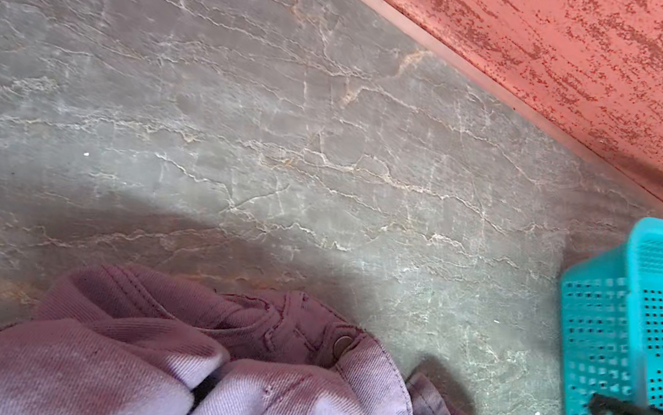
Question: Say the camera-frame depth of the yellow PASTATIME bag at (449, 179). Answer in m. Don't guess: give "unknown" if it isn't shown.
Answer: unknown

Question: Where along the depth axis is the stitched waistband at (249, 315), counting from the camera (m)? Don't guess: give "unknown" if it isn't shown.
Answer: Around 0.278 m.

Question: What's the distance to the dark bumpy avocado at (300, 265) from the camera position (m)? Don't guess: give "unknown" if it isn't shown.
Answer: unknown

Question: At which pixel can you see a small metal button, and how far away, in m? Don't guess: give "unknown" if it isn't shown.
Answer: (344, 342), 0.282 m

